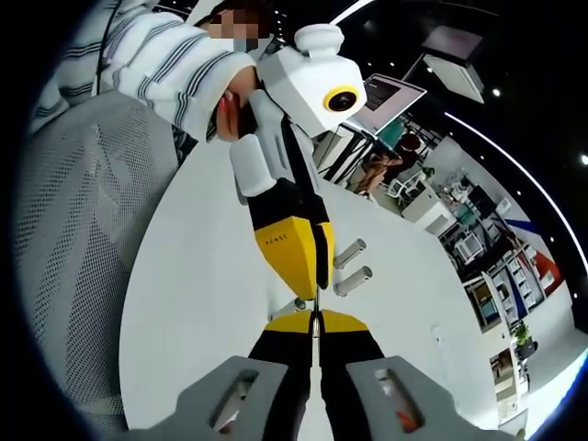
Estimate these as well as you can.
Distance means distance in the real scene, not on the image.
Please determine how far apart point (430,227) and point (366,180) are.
around 206 cm
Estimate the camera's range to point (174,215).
around 22 cm
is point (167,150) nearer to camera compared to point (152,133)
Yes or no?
no
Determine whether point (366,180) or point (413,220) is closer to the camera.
point (366,180)
